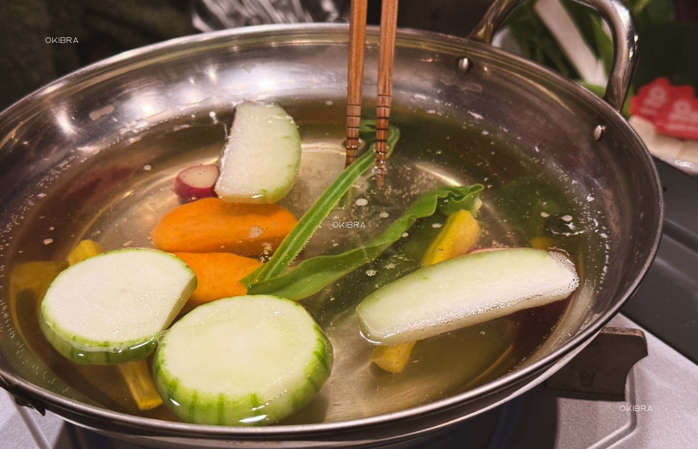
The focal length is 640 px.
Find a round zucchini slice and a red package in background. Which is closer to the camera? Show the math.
Round zucchini slice: pixel (242, 361), depth: about 19.0 cm
Red package in background: pixel (657, 98), depth: about 37.3 cm
Compare the depths: 19.0 < 37.3
Answer: round zucchini slice
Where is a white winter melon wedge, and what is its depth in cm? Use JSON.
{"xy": [465, 294], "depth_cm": 21.9}
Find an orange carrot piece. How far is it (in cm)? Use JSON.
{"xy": [223, 228], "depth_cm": 24.8}
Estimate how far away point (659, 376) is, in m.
0.240
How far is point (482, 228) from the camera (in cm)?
25.4
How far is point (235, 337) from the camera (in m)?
0.196
